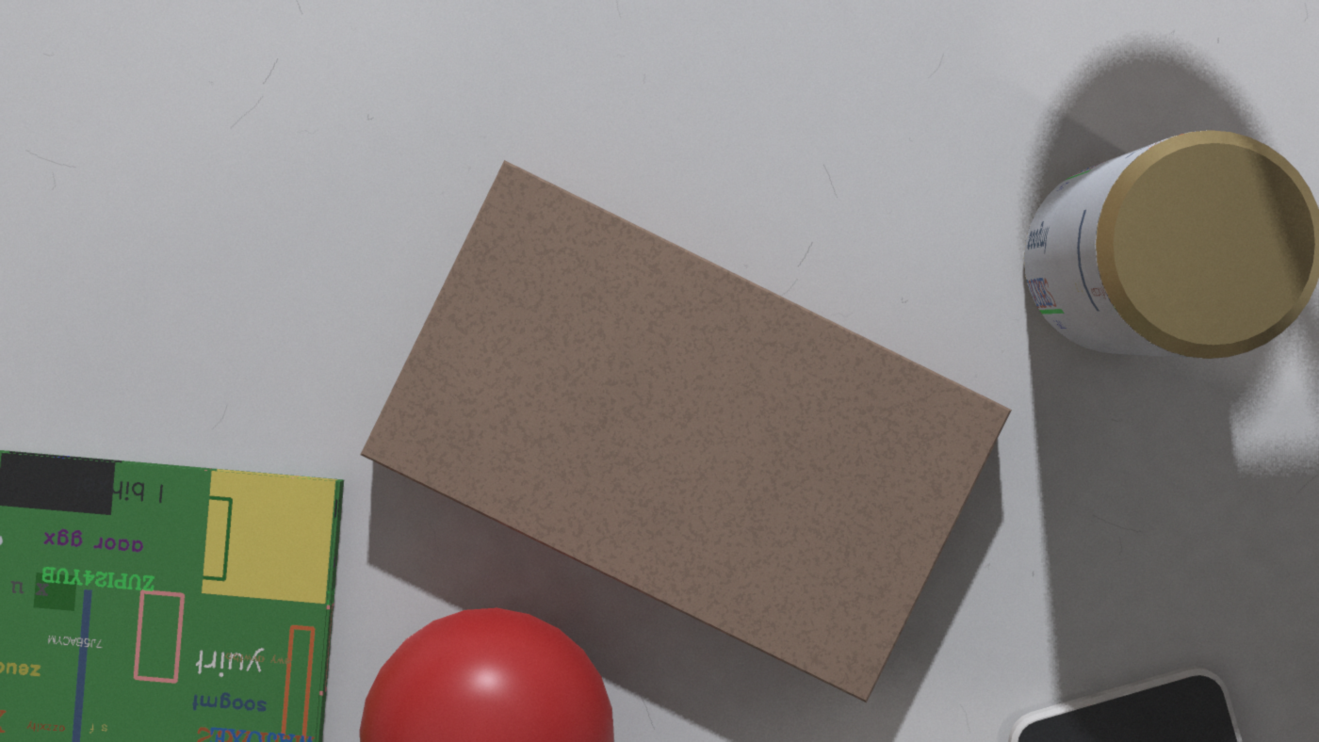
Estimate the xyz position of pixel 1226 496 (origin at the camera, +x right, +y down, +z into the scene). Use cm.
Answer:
(19.8, 4.4, 69.8)

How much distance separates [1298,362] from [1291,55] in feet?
0.350

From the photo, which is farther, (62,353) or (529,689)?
(62,353)

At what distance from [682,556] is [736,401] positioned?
0.179ft

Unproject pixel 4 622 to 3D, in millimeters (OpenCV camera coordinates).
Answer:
(-226, 87, 689)

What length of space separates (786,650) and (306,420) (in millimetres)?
184

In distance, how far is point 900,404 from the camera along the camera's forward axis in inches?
26.16

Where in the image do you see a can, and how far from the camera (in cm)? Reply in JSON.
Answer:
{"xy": [1177, 249], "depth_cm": 57.4}

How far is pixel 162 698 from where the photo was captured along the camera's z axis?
68.9cm

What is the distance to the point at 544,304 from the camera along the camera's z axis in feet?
2.177

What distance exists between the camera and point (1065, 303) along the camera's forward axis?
2.109 ft

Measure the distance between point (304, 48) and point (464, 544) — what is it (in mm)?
181

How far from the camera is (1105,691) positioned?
0.696 metres

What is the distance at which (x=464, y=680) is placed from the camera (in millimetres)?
628

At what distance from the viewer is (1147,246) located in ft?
1.884

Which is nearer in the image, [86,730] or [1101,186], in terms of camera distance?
[1101,186]

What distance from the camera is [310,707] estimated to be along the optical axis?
0.690m

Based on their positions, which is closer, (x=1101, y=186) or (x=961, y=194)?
(x=1101, y=186)
